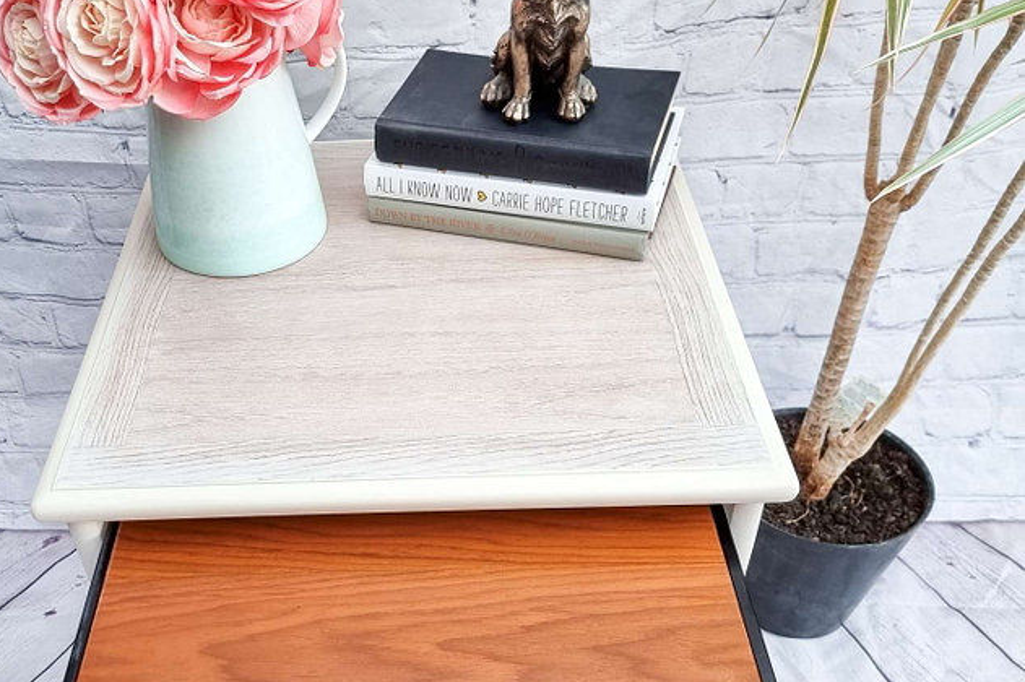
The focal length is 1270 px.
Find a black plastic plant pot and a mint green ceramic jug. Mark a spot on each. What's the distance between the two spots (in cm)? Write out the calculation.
Black plastic plant pot: pixel (821, 569), depth ≈ 124.0 cm
Mint green ceramic jug: pixel (241, 179), depth ≈ 91.5 cm
Offset in the image plane ≈ 60.5 cm
Depth offset = 124.0 - 91.5 = 32.5 cm
Total distance = √(offset in the image plane² + depth offset²) = √(60.5² + 32.5²) = 68.7 cm
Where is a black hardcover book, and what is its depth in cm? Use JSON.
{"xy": [533, 142], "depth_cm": 93.8}
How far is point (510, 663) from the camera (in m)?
0.772
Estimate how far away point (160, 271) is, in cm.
97.4
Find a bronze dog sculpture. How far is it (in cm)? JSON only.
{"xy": [548, 8], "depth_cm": 92.5}
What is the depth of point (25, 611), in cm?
139.4
